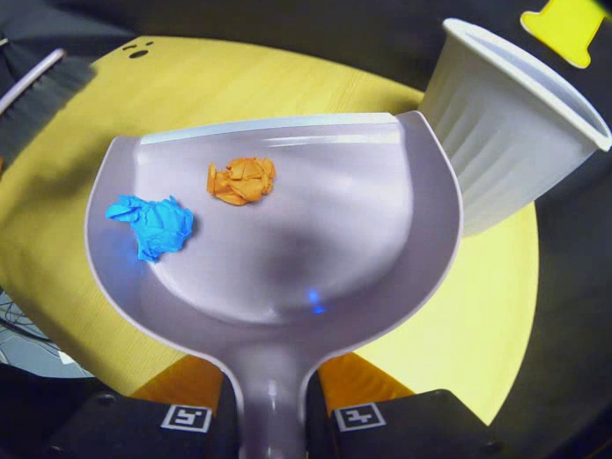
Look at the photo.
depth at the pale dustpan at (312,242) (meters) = 0.157
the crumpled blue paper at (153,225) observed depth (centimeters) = 16.1
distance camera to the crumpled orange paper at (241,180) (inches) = 6.6
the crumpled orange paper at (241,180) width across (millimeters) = 42
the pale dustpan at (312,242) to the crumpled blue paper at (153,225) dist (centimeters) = 9.5
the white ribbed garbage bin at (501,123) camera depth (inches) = 5.0
